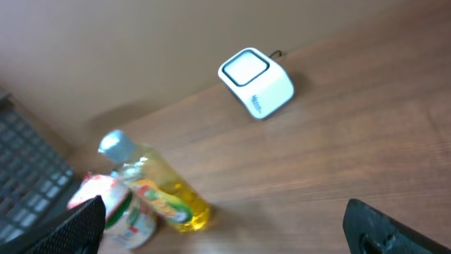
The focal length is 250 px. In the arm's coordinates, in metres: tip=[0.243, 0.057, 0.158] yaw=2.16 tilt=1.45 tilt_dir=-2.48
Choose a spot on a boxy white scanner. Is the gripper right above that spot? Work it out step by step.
Boxy white scanner: at (254, 77)
Where the gripper would land: below the image
Gap right in the image ~ -0.003 m
Gap up in the image ~ 0.343 m
Image right, in the arm's axes = (cos(yaw), sin(yaw)) = (cos(2.16), sin(2.16)) = (-0.556, 0.831)
Image up, in the arm's axes = (-sin(yaw), cos(yaw)) = (-0.831, -0.556)
Move = gap right * image right + gap up * image up = -0.003 * (-0.556, 0.831) + 0.343 * (-0.831, -0.556) = (-0.283, -0.193) m
New position = tip + move = (0.243, 0.057) + (-0.283, -0.193) = (-0.040, -0.136) m
Length of the move = sqrt((-0.283)**2 + (-0.193)**2) = 0.343 m
Lined up (within 0.02 m)? 0.343 >= 0.02, so no
